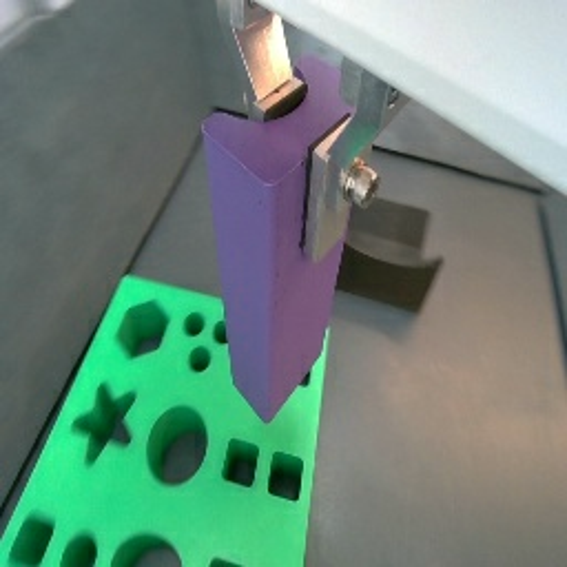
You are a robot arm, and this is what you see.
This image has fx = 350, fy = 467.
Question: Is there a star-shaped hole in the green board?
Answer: Yes, the green board has a star-shaped hole.

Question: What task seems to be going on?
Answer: Fitting shapes into matching holes

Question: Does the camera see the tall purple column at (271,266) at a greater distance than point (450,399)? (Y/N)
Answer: N

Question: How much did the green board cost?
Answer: I can't tell the board's price from the photo.

